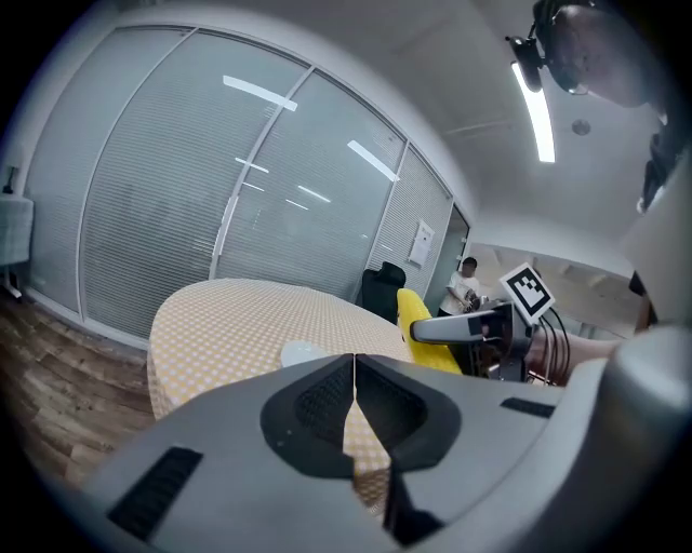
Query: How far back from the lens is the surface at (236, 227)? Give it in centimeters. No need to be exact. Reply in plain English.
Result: The camera sees the surface at (236, 227) at a depth of 84 centimeters.
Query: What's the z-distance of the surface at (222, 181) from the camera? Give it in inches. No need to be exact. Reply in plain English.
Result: Measured from the camera, the surface at (222, 181) is 28 inches away.
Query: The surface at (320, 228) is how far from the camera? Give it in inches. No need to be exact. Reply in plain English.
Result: The surface at (320, 228) appears at a camera distance of 44 inches.
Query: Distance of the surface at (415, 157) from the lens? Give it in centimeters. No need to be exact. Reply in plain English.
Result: Looking through the camera, the surface at (415, 157) is about 142 centimeters away.
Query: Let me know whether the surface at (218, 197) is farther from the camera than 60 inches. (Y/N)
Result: N
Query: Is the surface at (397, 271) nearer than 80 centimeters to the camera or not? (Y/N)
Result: N
